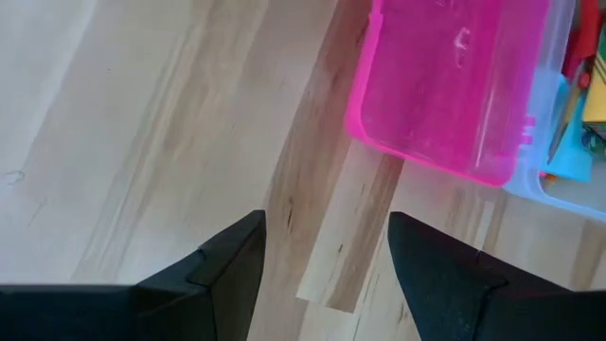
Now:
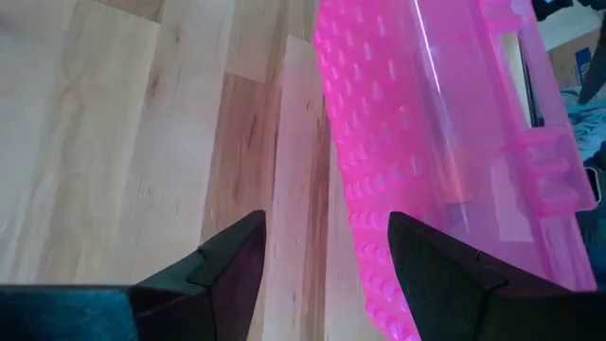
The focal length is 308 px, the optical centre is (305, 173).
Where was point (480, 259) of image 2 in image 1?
on the gripper
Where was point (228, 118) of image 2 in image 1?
[343, 15]
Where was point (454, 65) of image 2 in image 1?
out of view
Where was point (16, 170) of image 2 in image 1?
[177, 19]
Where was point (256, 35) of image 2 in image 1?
out of view
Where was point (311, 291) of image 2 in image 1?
[379, 192]
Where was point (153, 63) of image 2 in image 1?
out of view
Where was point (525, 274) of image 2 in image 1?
on the gripper
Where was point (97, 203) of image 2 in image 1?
[225, 59]
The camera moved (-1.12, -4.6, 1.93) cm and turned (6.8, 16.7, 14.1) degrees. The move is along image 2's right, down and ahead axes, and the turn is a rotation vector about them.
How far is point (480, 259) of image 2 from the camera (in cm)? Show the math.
In image 1: it moves with the camera, so can't triangulate
Depth ≈ 7.0 cm
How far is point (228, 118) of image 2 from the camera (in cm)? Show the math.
In image 1: (343, 15)
Lens distortion: small
Without the rotation = (343, 15) rotated by (-6.8, -16.7, -14.1) degrees = (219, 62)
Shift in y = 62 - 118 = -56 px
Pixels from centre = 62 - 173 = -111 px
Depth = (focal length × move down - pixels from centre × move ahead) / shift = (308 × (-4.6) - (-111) × 1.93) / (-56) = (-1416.8 - (-214.23)) / (-56) = -1202.57 / (-56) = 21.5 cm
